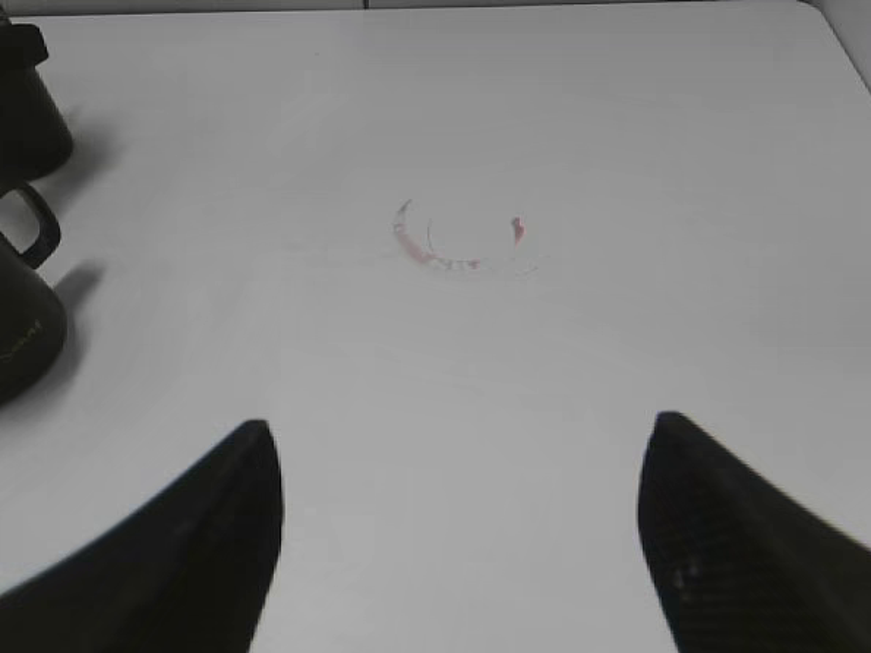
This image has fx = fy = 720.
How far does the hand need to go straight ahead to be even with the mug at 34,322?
about 24.6 centimeters

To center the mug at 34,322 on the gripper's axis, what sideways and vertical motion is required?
left by 21.7 centimeters / down by 8.0 centimeters

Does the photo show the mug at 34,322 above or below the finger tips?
above

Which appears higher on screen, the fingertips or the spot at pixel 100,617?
the fingertips

